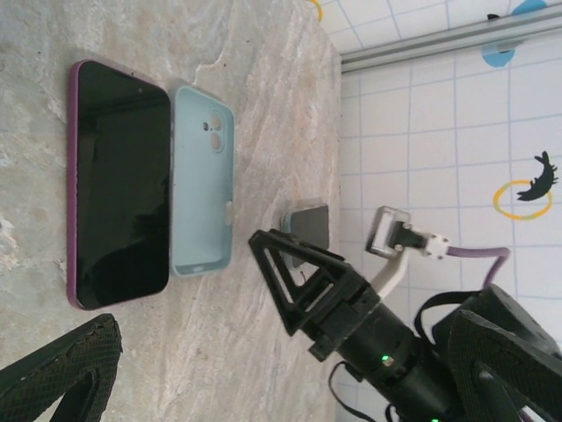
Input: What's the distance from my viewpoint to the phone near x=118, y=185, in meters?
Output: 0.216 meters
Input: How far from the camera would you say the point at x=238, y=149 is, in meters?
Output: 0.349 meters
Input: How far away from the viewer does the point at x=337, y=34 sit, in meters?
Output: 0.630 meters
